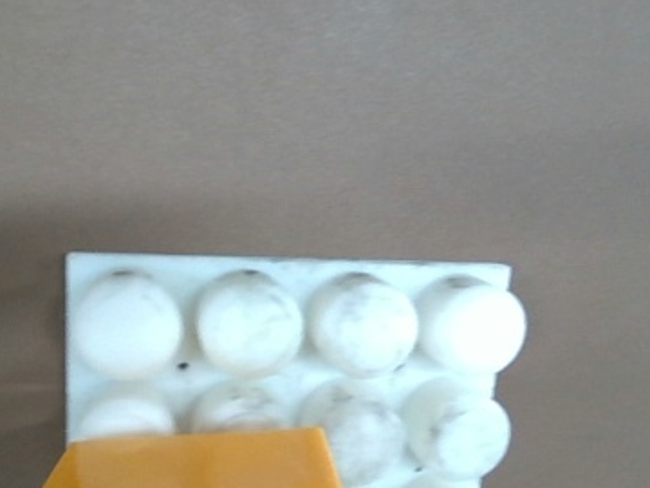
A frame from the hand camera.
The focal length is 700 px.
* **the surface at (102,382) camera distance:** 7 in
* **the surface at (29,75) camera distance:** 7 in
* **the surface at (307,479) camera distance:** 6 in
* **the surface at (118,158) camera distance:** 7 in
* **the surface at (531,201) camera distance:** 9 in
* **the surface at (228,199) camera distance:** 8 in
